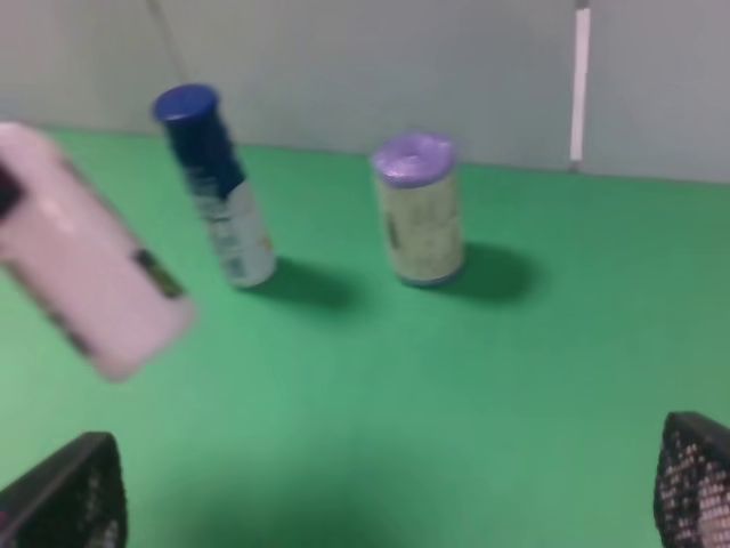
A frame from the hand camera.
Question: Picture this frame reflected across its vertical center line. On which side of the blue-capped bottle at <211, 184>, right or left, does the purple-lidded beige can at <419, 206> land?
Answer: left

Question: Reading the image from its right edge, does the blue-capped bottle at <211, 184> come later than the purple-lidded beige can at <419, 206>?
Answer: yes

